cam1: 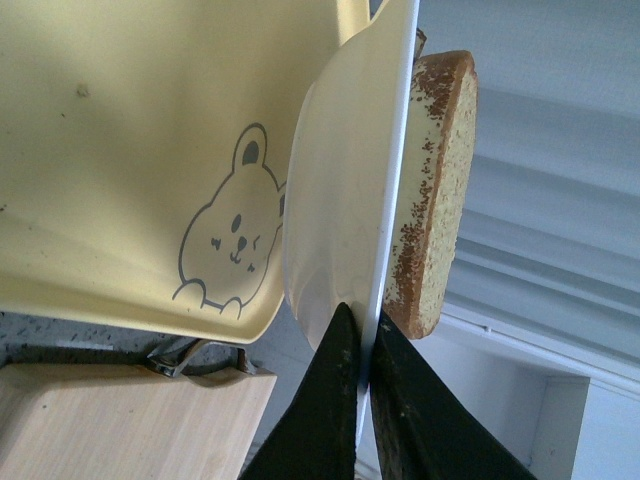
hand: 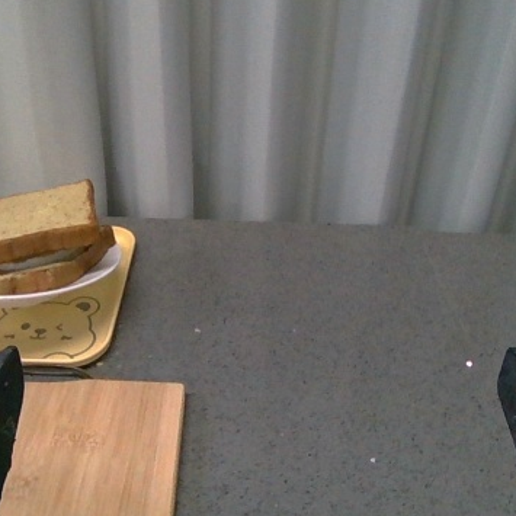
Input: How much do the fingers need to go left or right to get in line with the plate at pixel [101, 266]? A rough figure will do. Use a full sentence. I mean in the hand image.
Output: In the left-right direction, the plate at pixel [101, 266] is displaced from the claw by 10 centimeters to the left.
